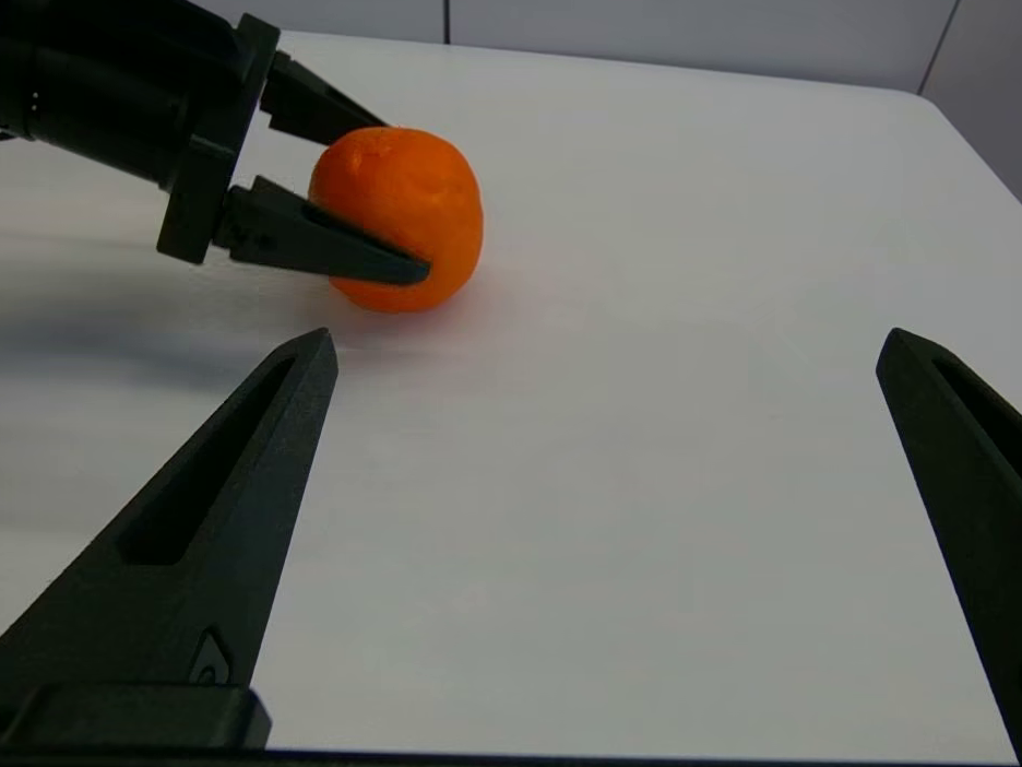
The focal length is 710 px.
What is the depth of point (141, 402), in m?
0.31
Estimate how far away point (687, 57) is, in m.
0.60
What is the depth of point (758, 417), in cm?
32.0
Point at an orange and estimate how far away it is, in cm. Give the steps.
Pixel: (434, 190)
Edges: (375, 126), (425, 310)
Size in pixels = sqrt((425 - 375)**2 + (310 - 126)**2) = 191 px
Actual size ~ 8.4 cm
Depth = focal length * actual size / size in pixels = 710 * 8.4 / 191 = 31.2 cm
